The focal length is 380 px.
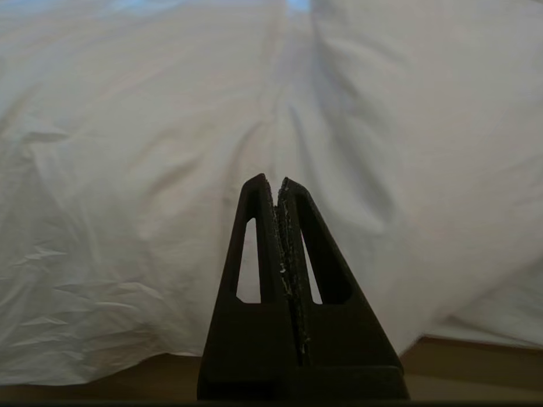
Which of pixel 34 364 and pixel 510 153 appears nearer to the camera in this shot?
pixel 510 153

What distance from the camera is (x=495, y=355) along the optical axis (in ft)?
2.381

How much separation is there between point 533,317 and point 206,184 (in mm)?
416

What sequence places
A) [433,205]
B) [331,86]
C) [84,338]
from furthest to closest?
[84,338]
[331,86]
[433,205]

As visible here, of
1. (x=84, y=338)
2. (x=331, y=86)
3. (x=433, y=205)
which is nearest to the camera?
(x=433, y=205)

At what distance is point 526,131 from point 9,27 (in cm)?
64.8

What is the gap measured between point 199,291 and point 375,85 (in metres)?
0.267

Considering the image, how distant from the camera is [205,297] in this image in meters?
0.404

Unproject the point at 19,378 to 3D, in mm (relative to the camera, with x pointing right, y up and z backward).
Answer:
(-342, -238, -485)

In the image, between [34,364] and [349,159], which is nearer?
[349,159]

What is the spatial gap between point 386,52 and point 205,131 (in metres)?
0.190

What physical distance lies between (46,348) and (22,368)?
0.049 meters

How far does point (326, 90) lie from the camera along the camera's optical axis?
0.381 m

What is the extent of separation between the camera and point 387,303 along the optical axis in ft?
1.073

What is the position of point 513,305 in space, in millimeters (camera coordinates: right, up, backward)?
(282, -120, -452)

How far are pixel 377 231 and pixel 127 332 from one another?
315 millimetres

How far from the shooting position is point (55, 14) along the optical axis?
569 millimetres

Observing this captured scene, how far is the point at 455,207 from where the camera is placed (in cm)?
31.6

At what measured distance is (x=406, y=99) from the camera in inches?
12.89

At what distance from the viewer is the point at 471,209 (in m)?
0.319

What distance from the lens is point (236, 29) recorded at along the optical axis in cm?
56.4

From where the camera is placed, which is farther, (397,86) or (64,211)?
(64,211)

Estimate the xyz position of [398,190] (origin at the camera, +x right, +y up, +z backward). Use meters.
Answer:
(0.102, 0.011, -0.310)
